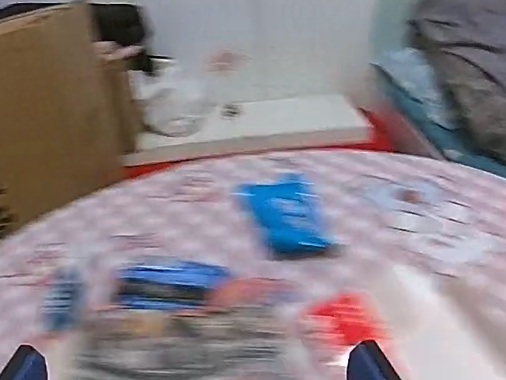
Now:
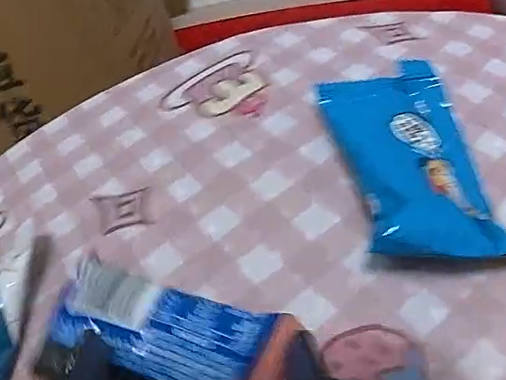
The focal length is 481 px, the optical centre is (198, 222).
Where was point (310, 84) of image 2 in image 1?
[238, 187]
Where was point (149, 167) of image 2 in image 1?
[151, 223]
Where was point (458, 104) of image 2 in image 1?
[316, 195]
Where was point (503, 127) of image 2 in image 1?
[339, 203]
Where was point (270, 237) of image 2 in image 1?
[217, 249]
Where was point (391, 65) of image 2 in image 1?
[283, 177]
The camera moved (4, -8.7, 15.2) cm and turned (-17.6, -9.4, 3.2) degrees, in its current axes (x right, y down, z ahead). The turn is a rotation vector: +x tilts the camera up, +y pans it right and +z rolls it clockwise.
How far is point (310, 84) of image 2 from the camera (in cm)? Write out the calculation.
In image 1: (238, 187)
Lens distortion: too large to triangulate
Depth ≈ 20.1 cm
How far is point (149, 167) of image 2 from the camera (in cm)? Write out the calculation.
In image 1: (151, 223)
Lens distortion: small
With the camera's turn undone = (151, 223) rotated by (17.6, 9.4, -3.2) degrees = (226, 71)
Disparity in y = 71 − 167 = -96 px
Pixels from centre = 71 − 222 = -151 px
Depth = (focal length × move down − pixels from centre × move ahead) ÷ disparity = (481 × (-8.7) − (-151) × 15.2) ÷ (-96) = (-4184.7 − (-2295.2)) ÷ (-96) = -1889.5 ÷ (-96) = 19.7 cm
